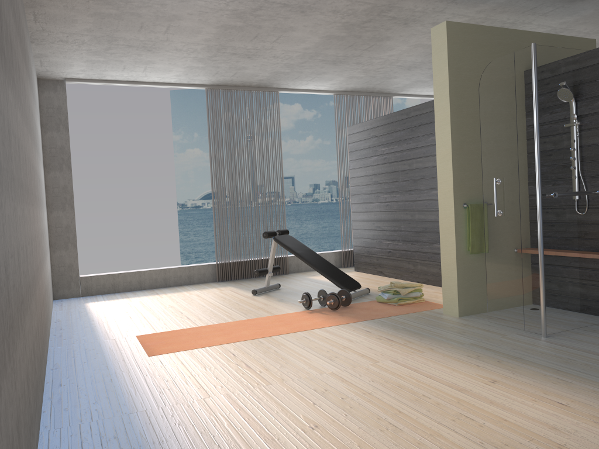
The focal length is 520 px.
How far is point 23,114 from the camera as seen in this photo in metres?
3.04

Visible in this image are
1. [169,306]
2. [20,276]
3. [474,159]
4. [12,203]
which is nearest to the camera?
[12,203]

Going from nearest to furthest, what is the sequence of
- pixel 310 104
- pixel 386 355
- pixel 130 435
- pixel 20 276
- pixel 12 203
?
pixel 12 203 → pixel 20 276 → pixel 130 435 → pixel 386 355 → pixel 310 104

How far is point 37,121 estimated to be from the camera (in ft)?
18.0

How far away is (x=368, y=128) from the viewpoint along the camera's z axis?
7.15 m

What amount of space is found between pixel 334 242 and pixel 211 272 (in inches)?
1174

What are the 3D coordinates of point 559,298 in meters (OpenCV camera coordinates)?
(1.88, 0.53, 3.74)

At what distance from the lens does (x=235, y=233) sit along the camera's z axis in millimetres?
7442

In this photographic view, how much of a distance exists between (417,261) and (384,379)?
3.48 meters

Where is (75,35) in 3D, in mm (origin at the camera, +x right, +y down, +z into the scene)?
(-2146, -1804, 4962)

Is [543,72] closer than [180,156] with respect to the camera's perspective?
Yes

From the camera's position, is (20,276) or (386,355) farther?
(386,355)

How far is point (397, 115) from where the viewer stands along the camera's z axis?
6521mm

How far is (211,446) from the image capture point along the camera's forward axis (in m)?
2.28

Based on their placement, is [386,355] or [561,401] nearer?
[561,401]

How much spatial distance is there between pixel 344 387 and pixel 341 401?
20 centimetres

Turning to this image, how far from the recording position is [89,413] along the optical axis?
9.00 feet

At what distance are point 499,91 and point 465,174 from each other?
80 centimetres

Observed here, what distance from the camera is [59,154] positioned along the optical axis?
655cm

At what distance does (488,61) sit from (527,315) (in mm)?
2229

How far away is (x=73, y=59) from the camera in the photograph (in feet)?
18.7

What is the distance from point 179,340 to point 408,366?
1890mm

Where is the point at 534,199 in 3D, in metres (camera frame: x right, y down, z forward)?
(1.67, -0.18, 3.69)
